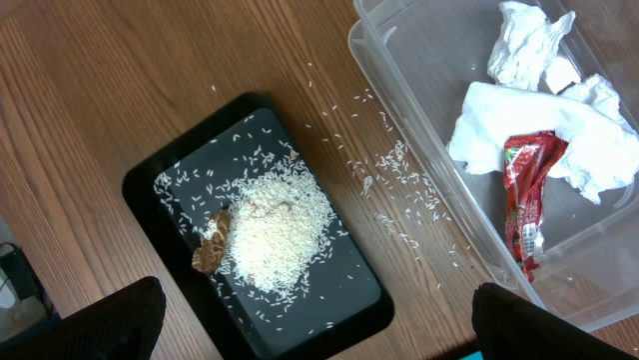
Measured from the camera, the spot at (306, 317) is 14.4 in away.
The spot at (161, 300) has a depth from the camera of 3.7 in.
Comparing the spot at (571, 39) and the spot at (25, 180), the smaller distance from the camera belongs to the spot at (571, 39).
Looking through the camera, the spot at (369, 216) is about 13.9 in away.
The distance between the lens and the spot at (491, 82) is 13.0 in.
The image puts the spot at (447, 234) at a depth of 13.6 in.
Straight-line distance, the spot at (447, 234) to the spot at (161, 300): 12.2 in.
